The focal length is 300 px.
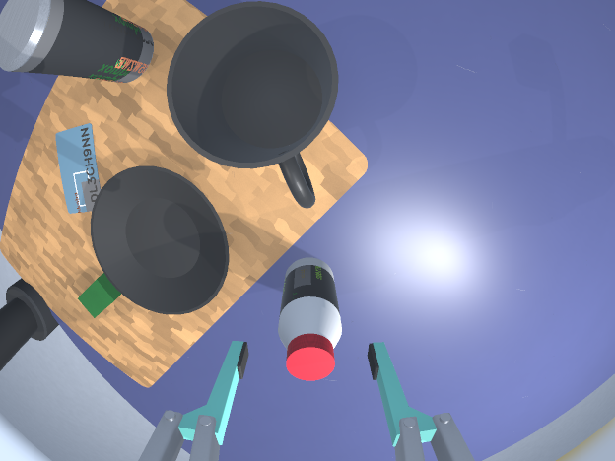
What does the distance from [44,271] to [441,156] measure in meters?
0.46

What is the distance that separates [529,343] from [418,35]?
394 millimetres

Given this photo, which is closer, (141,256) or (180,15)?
(180,15)

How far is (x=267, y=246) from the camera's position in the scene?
0.872ft

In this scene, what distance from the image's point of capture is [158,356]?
0.31 m

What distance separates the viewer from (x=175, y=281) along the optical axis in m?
0.27

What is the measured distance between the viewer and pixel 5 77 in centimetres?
19.6

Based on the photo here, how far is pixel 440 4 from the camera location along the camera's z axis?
7.56 inches

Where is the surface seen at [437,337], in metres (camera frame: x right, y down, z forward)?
(0.144, 0.119, 0.304)

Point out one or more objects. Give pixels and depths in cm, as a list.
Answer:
- mug (254, 90): 21.7 cm
- plate (159, 240): 26.0 cm
- can (70, 39): 10.9 cm
- block (99, 296): 26.9 cm
- bottle (309, 319): 19.0 cm
- card (78, 167): 23.7 cm

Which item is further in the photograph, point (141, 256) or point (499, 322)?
point (499, 322)

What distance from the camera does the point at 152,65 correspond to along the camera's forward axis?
0.21 m

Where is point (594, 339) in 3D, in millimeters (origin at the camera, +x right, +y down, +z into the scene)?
(486, 185, 328)

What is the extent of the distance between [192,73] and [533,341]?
18.69 inches

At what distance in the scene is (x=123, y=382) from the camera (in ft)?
1.11

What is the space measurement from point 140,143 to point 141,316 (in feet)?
0.61

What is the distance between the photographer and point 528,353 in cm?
32.3

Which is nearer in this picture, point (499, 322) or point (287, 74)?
point (287, 74)
